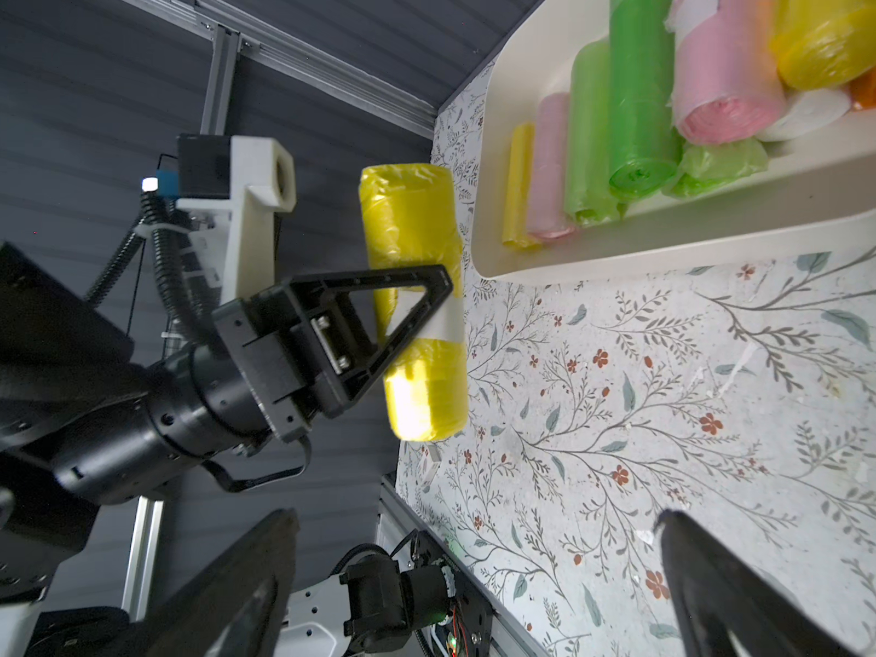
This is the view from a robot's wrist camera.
Aiming the tool tip at the storage box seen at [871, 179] without moving forward requires 8.5 inches to the right and 2.5 inches up.
Aiming the tool tip at the light green roll seen at [591, 203] without moving forward requires 3.6 inches to the right and 1.2 inches up.
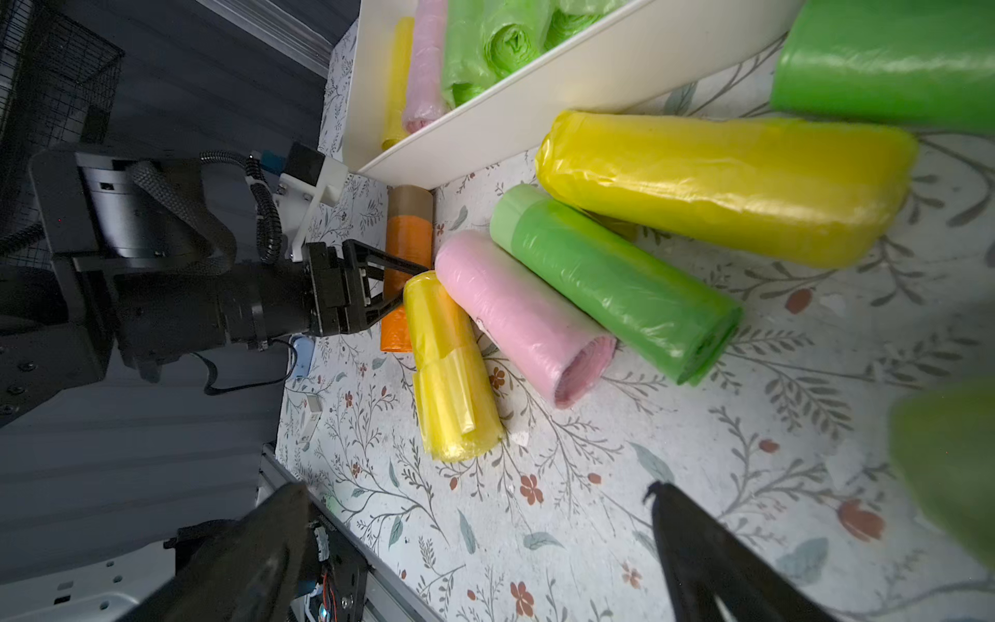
Aiming the tool tip at the long roll seen at [785, 188] without moving forward requires 4.3 inches to the right and 2.6 inches up.
Aiming the tool tip at the green roll seen at [675, 320] without moving forward requires 3.2 inches to the right and 0.6 inches up.
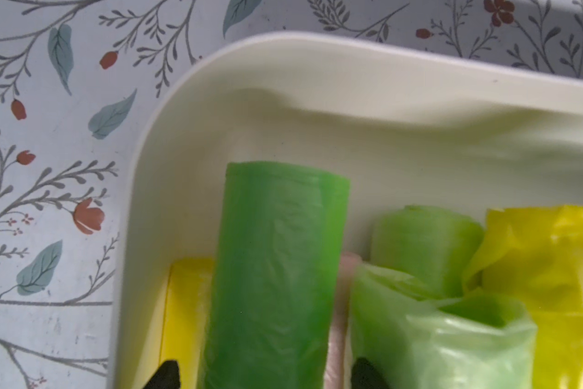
Aiming the tool tip at the green roll seen at [427, 239] without moving forward requires 2.6 inches to the right and 0.7 inches up.
Aiming the tool tip at the cream-white bin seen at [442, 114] without moving forward requires 3.0 inches to the right and 2.3 inches up.
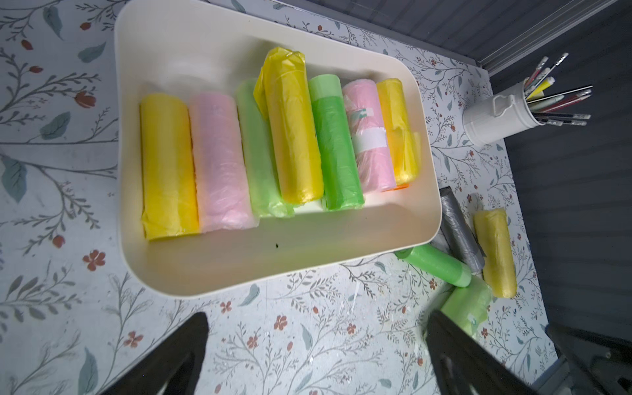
Aiming the tool tip at the storage box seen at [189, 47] without moving forward requires 5.6 inches to the left and 4.6 inches up.
